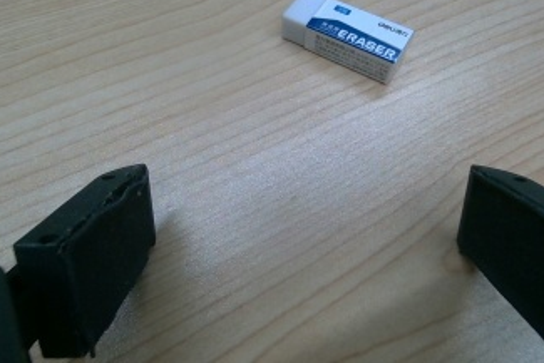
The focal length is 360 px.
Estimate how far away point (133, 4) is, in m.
0.146
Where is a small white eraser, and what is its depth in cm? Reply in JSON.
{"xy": [357, 39], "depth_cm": 12.1}
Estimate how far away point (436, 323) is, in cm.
9.1
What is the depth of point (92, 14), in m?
0.143
